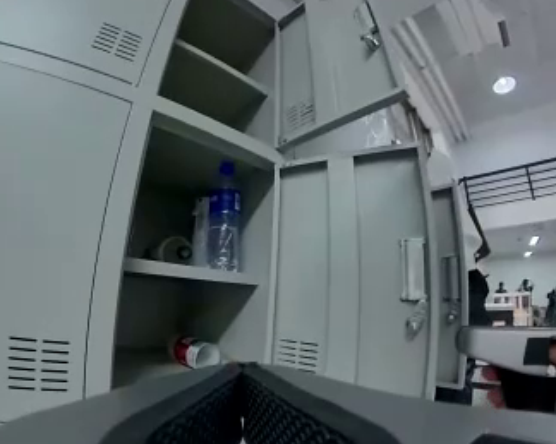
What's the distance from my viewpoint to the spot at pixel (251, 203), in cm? about 53.9 centimetres
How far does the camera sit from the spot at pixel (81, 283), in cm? about 23.4 centimetres
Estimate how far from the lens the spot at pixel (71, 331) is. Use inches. about 8.5 inches
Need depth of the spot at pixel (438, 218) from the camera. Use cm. about 54.6 centimetres
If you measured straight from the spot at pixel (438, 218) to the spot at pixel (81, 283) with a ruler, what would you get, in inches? about 26.0 inches
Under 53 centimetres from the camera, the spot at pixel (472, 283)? nope
